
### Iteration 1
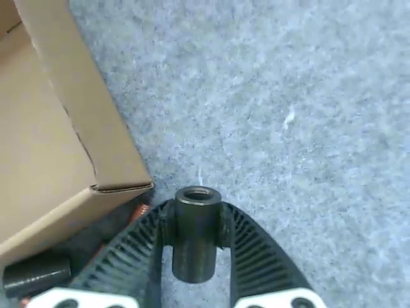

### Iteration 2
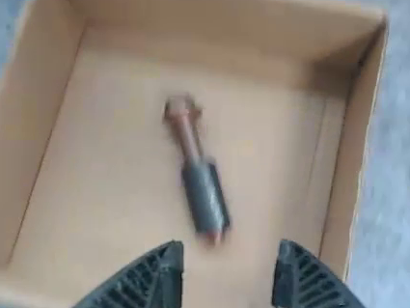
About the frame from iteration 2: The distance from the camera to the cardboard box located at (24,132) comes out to 21.2cm.

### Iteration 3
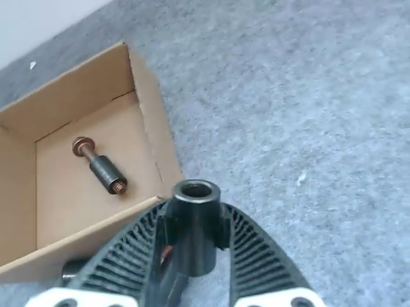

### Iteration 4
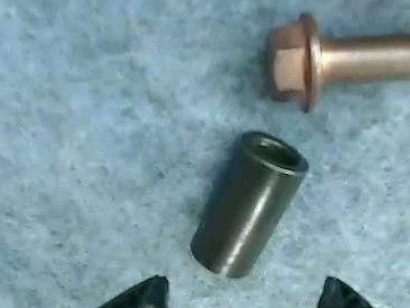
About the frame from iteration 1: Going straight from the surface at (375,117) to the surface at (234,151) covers 7.2cm.
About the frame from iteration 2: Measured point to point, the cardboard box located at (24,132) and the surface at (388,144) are 18.1cm apart.
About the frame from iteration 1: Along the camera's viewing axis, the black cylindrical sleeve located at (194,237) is 11.6cm out.
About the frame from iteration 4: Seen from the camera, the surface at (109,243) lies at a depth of 14.5cm.
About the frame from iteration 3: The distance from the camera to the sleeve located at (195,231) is 11.3cm.
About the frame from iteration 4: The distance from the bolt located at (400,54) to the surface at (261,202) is 4.5cm.
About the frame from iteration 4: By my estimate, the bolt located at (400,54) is 10.8cm from the camera.
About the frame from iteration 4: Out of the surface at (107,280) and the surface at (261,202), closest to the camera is the surface at (261,202).
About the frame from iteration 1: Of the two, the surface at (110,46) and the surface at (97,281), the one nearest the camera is the surface at (97,281).
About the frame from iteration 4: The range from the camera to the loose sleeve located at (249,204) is 12.5cm.
